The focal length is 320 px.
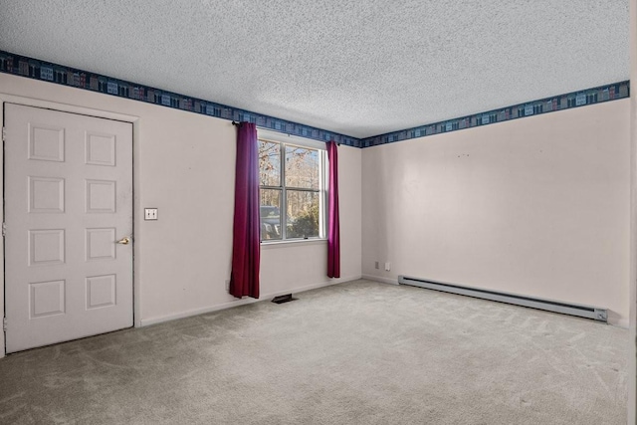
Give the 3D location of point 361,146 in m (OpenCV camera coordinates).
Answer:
(0.83, -1.26, 6.11)

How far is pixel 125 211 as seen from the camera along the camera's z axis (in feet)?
11.4

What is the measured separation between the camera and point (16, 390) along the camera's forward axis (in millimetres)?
2230

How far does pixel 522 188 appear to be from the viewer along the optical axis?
4.18 m

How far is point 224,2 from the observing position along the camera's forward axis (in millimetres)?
2143

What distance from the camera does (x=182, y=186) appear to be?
384 centimetres

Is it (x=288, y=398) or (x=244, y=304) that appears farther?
(x=244, y=304)

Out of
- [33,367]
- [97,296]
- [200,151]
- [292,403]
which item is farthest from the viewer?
[200,151]

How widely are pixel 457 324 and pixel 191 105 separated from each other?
13.2 feet

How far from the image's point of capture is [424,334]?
3.24 metres

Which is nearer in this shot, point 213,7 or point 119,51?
point 213,7

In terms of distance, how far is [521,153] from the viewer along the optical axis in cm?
419

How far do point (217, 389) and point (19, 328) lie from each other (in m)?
2.07

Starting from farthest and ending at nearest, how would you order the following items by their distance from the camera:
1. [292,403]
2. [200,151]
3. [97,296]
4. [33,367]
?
[200,151], [97,296], [33,367], [292,403]

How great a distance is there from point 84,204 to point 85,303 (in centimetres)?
98

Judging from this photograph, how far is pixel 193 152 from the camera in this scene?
3928mm

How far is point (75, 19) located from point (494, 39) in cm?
321

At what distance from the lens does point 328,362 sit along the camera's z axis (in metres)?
2.66

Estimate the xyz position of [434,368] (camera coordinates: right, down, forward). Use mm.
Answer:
(920, 1239, 2535)

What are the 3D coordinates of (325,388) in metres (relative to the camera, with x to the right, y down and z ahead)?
(0.05, 1.25, 2.26)

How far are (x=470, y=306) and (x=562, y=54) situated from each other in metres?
2.98

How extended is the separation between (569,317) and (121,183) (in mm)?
5299

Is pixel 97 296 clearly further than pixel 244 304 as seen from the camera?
No
